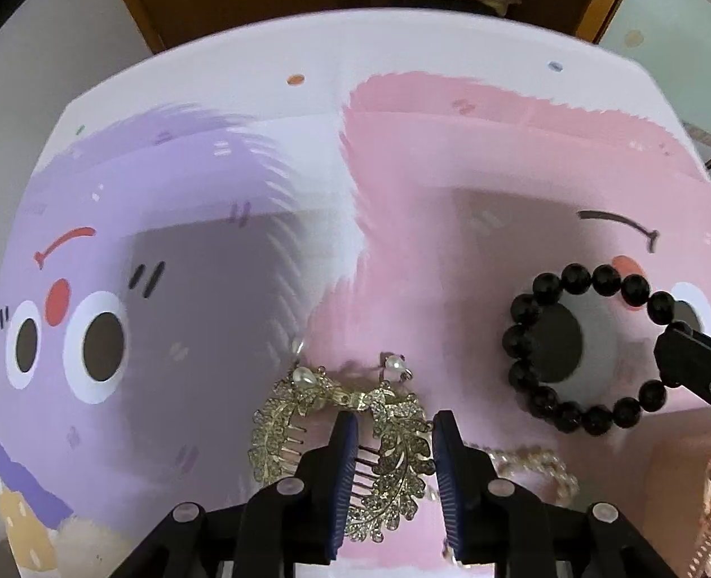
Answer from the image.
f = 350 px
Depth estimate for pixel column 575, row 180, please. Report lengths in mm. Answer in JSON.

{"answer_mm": 176}

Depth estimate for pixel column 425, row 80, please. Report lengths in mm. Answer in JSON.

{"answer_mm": 205}

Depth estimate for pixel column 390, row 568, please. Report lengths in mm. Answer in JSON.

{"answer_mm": 118}

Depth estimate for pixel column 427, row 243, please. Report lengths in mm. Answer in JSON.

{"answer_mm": 166}

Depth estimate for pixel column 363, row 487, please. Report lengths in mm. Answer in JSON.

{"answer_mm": 114}

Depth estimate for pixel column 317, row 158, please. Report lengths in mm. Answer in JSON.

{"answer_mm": 186}

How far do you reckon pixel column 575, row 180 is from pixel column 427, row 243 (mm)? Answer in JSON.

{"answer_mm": 110}

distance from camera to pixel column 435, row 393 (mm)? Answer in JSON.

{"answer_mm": 143}

